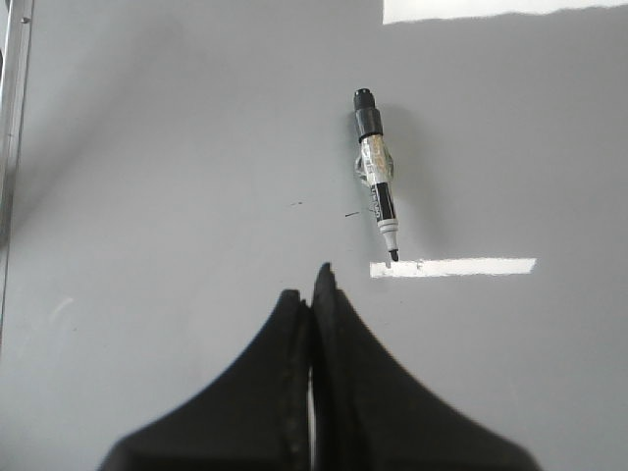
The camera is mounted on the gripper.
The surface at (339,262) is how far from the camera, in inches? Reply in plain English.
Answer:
From the viewpoint of this photo, the surface at (339,262) is 14.7 in away.
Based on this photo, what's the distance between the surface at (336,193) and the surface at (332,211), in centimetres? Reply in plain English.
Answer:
In the real scene, the surface at (336,193) and the surface at (332,211) are separated by 1.5 cm, point to point.
